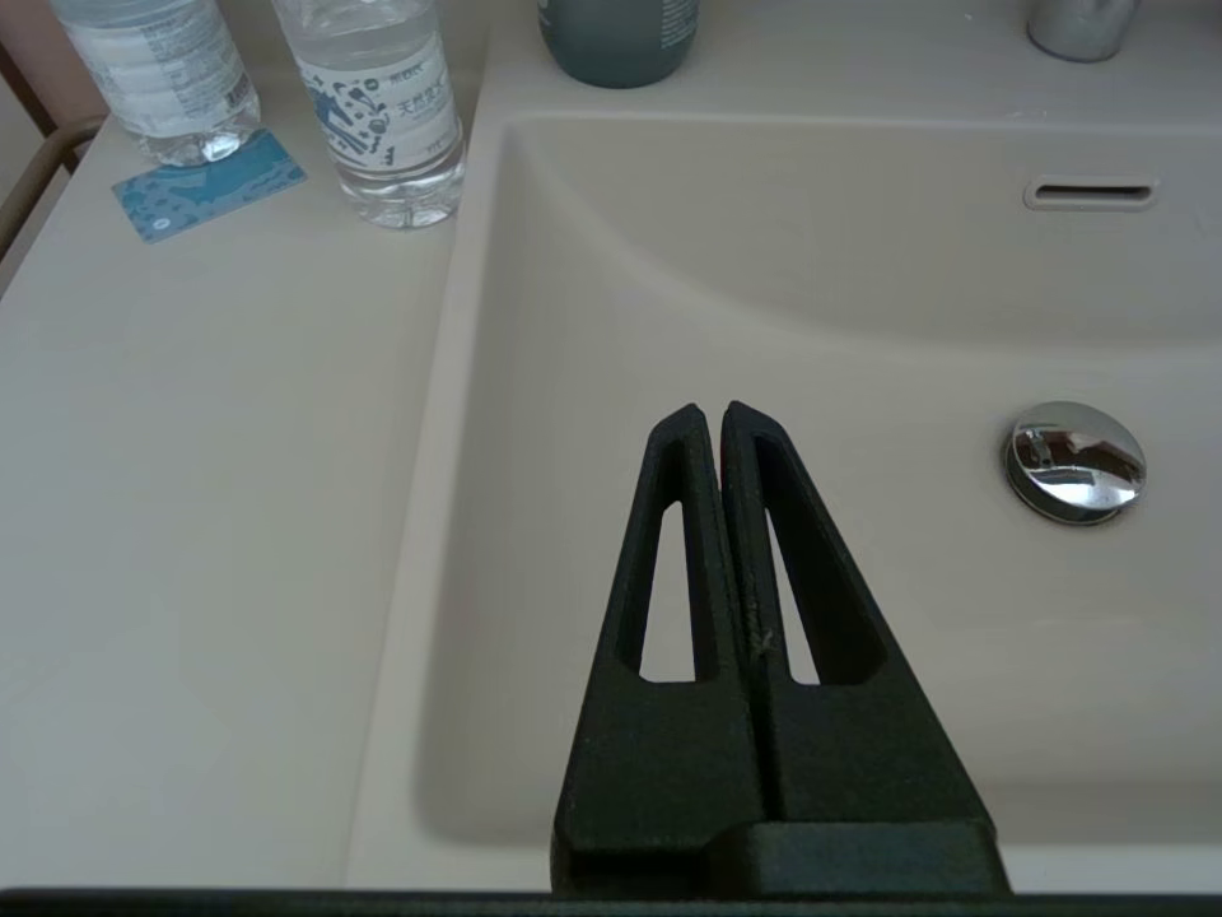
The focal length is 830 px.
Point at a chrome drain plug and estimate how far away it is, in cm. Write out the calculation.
Location: (1073, 460)
Edges: (1002, 464), (1144, 464)
Size in the image = 1144 − 1002 = 142 px
True size ≈ 7.0 cm
Depth = focal length × true size ÷ size in the image = 830 × 7.0 ÷ 142 = 40.9 cm
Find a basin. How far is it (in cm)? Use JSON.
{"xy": [843, 293], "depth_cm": 44.9}
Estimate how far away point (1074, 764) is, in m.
0.343
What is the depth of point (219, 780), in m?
0.277
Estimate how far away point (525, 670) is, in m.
0.314
